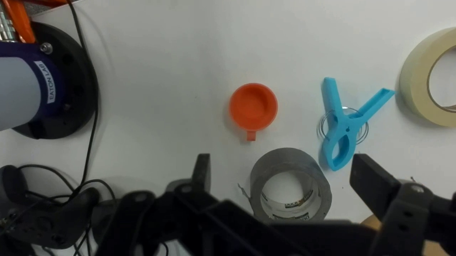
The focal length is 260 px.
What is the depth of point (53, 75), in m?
0.316
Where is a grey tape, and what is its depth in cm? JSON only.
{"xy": [287, 159], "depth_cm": 32.9}
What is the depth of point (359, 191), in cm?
14.9
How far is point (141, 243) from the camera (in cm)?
8.7
